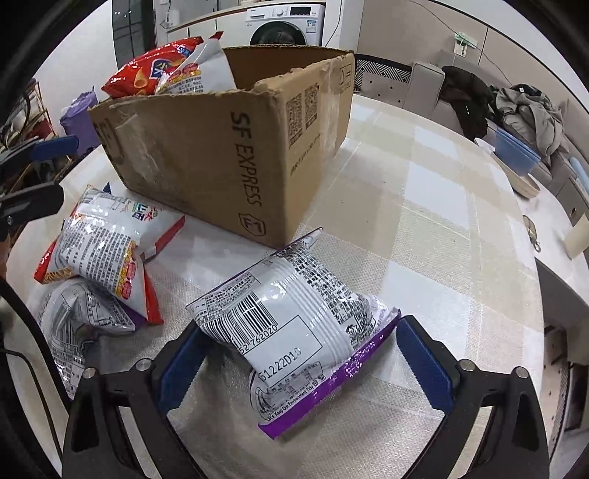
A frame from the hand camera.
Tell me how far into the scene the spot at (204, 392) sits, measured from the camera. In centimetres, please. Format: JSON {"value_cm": 10.4}
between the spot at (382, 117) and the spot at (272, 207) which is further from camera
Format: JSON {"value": "spot at (382, 117)"}
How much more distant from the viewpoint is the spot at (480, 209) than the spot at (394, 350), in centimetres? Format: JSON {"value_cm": 9.1}
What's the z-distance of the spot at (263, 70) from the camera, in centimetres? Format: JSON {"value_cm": 20.2}
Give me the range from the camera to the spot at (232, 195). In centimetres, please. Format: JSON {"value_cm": 13.4}
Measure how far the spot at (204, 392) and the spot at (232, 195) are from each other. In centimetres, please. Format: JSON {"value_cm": 12.1}
